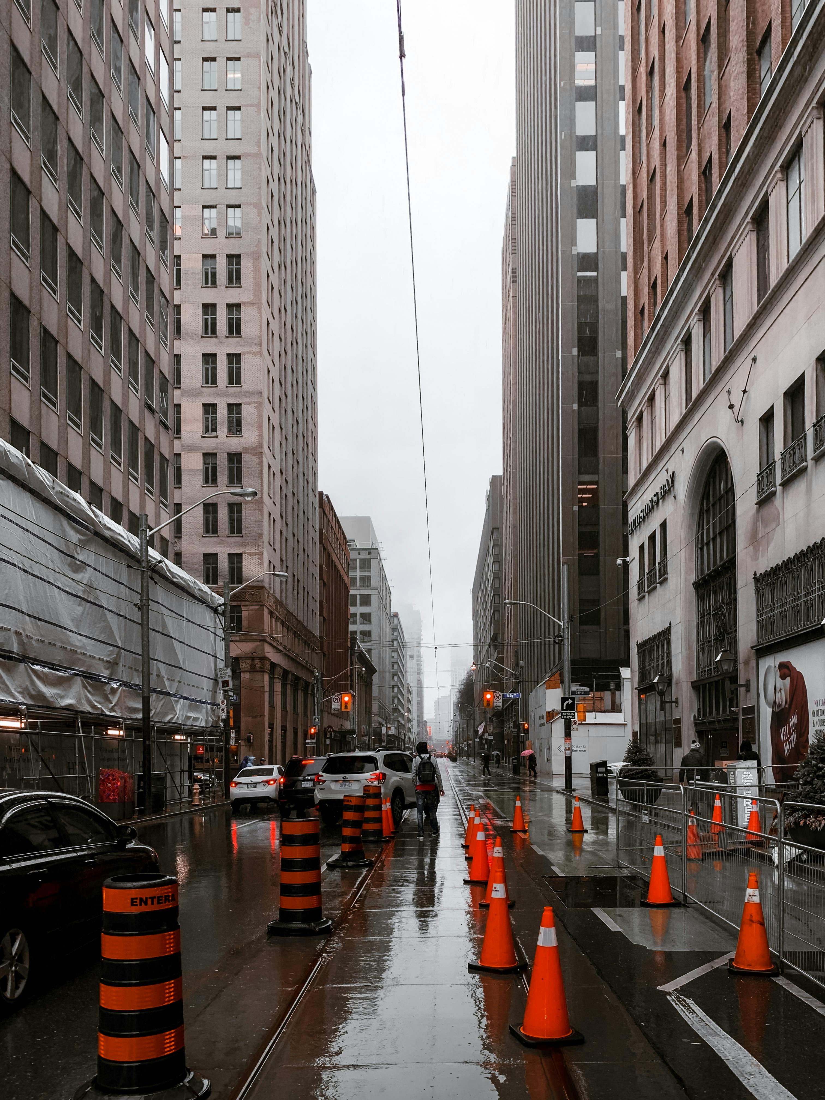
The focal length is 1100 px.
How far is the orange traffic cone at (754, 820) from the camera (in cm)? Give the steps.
Opposite edges: (754, 799), (754, 841)
Physical size ≈ 39.2 cm
Size in pixels = 841 − 799 = 42 px
Distance = focal length × physical size ÷ size in pixels = 1100 × 39.2 ÷ 42 = 1026.7 cm
